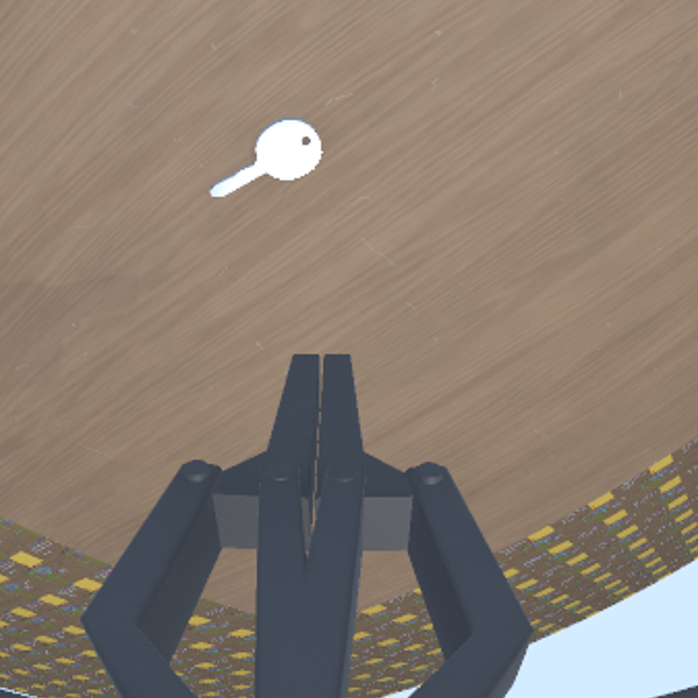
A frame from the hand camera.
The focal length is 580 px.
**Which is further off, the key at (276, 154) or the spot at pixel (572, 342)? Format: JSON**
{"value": "spot at pixel (572, 342)"}

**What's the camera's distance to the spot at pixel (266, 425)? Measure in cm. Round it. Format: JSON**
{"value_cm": 34}

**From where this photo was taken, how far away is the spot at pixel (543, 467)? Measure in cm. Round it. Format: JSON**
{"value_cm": 44}

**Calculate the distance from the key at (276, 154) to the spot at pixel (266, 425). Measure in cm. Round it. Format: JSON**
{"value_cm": 17}

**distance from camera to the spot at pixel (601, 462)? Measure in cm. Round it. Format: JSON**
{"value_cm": 46}

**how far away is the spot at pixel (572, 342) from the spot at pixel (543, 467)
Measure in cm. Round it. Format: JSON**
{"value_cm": 14}

